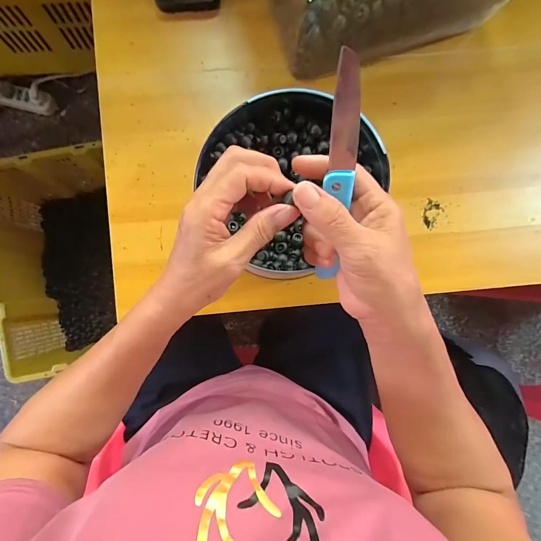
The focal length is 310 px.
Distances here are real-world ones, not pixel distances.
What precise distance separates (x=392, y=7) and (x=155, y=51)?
0.268m

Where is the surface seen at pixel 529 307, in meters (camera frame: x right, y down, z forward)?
(0.746, 0.114, 0.974)

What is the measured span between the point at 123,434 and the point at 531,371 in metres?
1.104

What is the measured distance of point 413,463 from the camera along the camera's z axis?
31.0 centimetres

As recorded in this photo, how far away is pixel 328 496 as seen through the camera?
20.8cm

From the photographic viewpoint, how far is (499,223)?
414 millimetres

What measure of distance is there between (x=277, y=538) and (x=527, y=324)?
1090 millimetres

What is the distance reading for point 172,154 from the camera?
38.4 centimetres

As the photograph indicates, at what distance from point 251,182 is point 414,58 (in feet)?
1.125

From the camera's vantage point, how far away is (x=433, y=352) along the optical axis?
0.251 metres

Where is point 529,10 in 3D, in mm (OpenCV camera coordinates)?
(335, -339, 457)

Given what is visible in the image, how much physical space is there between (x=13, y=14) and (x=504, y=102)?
3.198ft

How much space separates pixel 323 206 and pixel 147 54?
33.6cm

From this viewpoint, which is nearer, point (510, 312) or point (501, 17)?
point (501, 17)

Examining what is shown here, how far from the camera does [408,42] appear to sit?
40.2cm

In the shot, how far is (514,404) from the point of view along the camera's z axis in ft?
1.981

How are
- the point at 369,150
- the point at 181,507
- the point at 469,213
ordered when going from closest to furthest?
1. the point at 181,507
2. the point at 369,150
3. the point at 469,213

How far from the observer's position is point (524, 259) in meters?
0.428

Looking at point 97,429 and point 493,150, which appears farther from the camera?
point 493,150

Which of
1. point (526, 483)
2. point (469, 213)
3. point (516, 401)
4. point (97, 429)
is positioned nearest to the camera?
point (97, 429)

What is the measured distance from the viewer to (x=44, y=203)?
774 millimetres

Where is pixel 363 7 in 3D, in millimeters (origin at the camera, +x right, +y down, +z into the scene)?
(86, -249, 319)

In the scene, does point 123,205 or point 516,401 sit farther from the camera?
point 516,401
